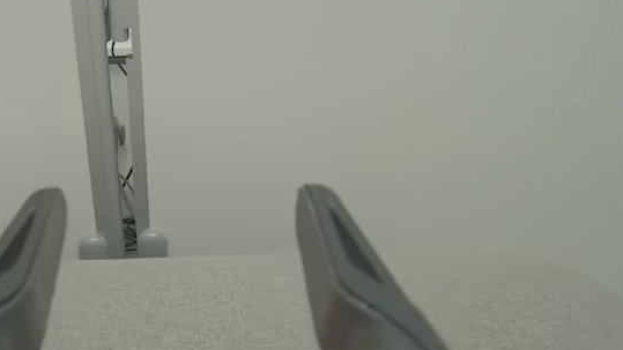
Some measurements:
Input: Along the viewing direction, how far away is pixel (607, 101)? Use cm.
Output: 77.0 cm
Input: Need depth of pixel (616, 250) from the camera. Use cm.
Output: 86.3 cm
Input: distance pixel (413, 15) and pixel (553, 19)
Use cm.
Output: 16.0 cm
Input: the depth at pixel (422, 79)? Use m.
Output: 0.709 m
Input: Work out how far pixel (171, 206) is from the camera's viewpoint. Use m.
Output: 0.709 m
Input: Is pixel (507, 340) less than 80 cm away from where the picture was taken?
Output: Yes
